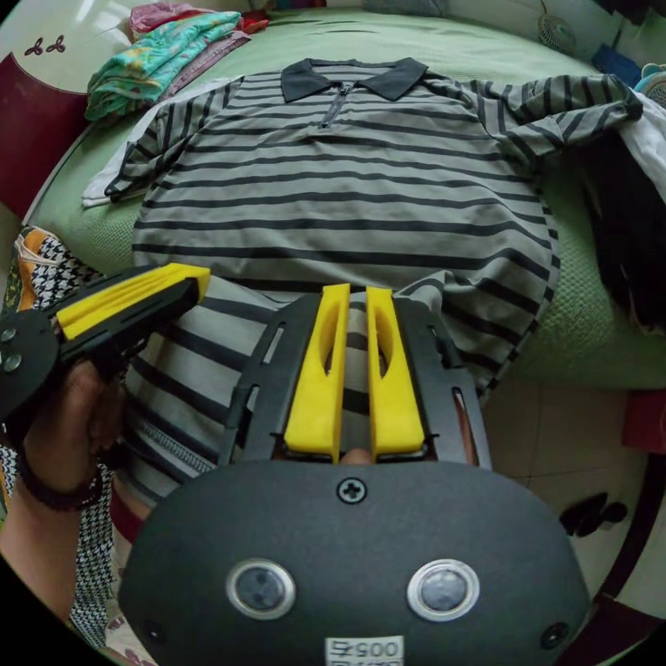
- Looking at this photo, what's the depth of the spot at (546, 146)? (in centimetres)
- I'd say 16.6 centimetres.
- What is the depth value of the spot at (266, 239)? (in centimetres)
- Maybe 25.6 centimetres.
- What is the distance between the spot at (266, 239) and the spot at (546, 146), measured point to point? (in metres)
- Looks like 0.340 metres.
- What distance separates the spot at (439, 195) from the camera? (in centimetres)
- That's 22.6 centimetres.
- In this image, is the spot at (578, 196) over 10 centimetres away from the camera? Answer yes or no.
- yes
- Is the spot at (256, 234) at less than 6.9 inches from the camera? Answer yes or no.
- no
